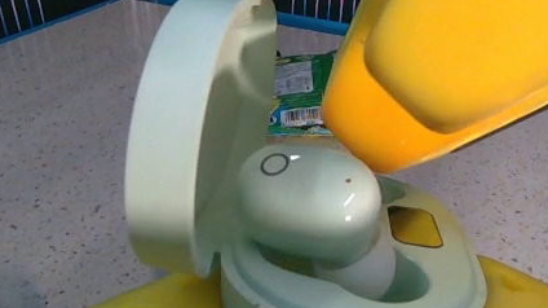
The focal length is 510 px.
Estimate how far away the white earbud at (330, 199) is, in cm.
6.8
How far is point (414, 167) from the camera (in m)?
0.397
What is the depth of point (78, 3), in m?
0.694
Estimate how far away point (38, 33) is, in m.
0.585
